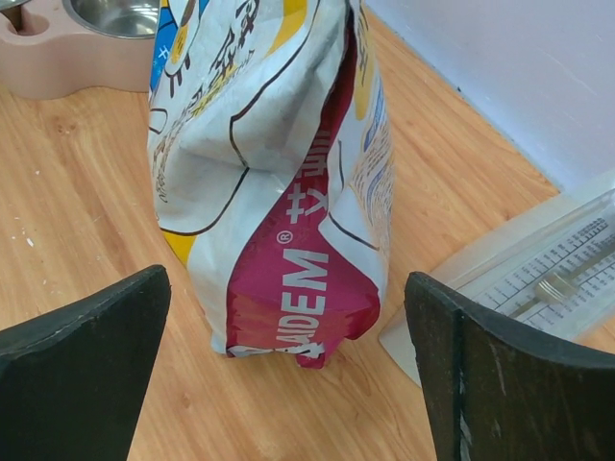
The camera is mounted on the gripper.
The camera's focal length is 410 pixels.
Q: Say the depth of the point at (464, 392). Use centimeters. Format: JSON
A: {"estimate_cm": 9.3}
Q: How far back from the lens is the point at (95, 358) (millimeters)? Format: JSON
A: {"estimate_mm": 95}
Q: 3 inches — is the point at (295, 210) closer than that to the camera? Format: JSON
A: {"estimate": false}
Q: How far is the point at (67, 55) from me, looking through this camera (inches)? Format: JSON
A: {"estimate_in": 15.1}
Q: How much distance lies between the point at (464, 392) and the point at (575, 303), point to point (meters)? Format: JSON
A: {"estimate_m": 0.160}
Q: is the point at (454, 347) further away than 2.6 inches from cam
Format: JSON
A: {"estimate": true}
